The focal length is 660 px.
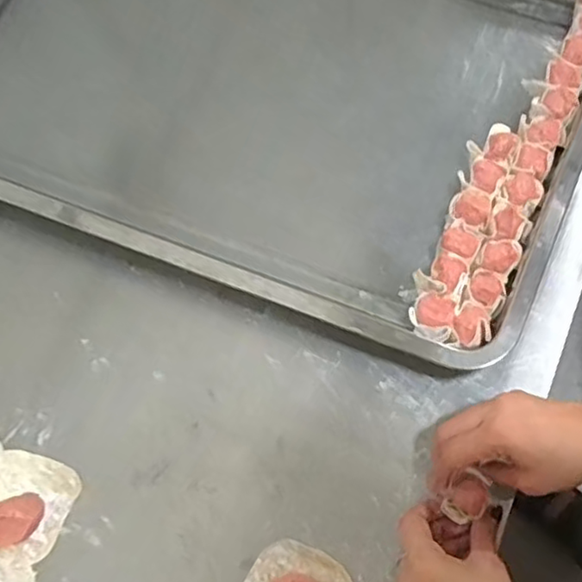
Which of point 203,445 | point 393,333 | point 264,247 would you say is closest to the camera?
point 393,333

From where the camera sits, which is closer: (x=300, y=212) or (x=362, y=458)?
(x=362, y=458)

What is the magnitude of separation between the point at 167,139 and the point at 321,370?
263 mm

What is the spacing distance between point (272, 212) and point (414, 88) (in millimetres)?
168

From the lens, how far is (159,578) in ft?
1.55

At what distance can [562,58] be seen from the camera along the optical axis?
1.776 ft

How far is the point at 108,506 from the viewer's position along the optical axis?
50.3 cm

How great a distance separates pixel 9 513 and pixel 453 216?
0.39 m

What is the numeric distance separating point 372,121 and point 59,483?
0.39 metres

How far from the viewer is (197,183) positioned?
0.60 m

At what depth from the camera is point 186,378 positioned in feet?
1.75

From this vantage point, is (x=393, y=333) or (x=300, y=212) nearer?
(x=393, y=333)

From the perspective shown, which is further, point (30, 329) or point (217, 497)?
point (30, 329)

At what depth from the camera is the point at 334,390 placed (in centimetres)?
50.5

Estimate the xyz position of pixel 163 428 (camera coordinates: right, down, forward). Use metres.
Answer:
(-0.094, 0.107, 0.518)

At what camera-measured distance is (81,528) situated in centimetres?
50.2

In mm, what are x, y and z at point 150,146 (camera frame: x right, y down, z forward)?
(-115, -121, 631)

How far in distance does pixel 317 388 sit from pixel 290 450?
0.170 ft

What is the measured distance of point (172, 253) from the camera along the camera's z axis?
51.9cm

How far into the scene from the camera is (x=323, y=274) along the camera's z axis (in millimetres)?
548

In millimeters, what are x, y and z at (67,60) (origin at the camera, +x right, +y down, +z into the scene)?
(-197, -207, 698)

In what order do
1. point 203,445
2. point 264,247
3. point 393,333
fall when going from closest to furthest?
1. point 393,333
2. point 203,445
3. point 264,247

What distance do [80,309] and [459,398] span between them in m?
0.31
